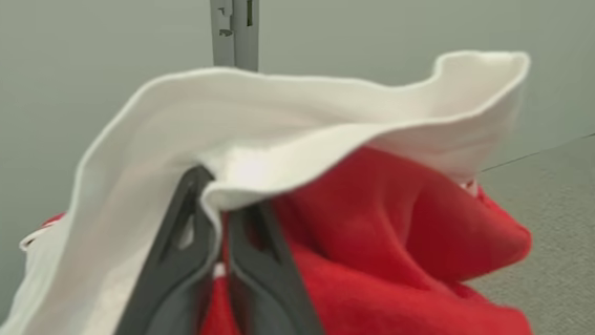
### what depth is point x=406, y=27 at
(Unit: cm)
around 74.9cm

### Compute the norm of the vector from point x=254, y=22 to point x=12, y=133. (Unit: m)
around 0.308m

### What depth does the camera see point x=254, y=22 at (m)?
around 0.614m

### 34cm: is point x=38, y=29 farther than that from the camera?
yes

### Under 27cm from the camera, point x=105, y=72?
no

